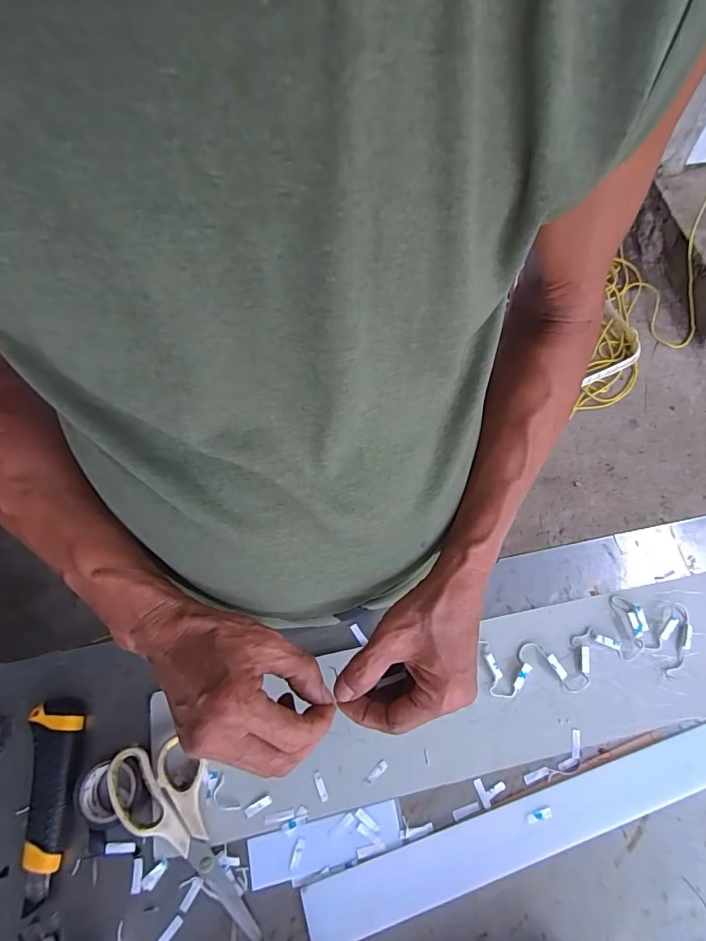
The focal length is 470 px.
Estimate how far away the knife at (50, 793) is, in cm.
41.1
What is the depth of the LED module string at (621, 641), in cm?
48.2
